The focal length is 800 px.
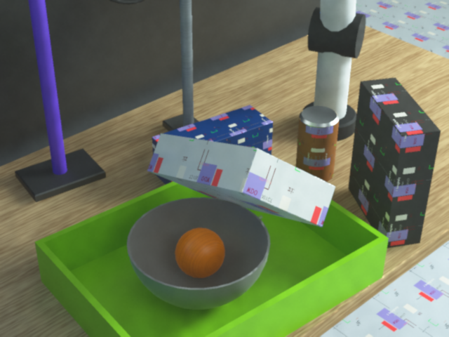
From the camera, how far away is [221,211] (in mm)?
1199

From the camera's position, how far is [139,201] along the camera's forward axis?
1210 mm

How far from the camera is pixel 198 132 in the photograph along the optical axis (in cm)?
136.7

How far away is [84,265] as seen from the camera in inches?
47.07

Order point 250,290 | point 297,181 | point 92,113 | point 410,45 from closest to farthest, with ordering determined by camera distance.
1. point 297,181
2. point 250,290
3. point 92,113
4. point 410,45

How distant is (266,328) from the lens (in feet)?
3.43

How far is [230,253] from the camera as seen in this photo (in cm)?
119.3

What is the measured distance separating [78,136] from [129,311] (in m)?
0.48

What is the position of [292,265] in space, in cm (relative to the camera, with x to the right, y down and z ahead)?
(10.1, 14.5, 119.8)

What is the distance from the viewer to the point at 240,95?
1626mm

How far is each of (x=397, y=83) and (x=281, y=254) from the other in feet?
1.04

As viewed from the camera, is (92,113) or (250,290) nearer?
(250,290)

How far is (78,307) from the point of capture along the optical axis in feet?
3.53

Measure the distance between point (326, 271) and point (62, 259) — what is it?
0.38 meters

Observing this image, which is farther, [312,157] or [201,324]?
[312,157]

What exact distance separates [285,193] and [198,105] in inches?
23.53

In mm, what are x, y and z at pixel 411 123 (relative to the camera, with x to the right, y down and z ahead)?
(266, -64, 1143)
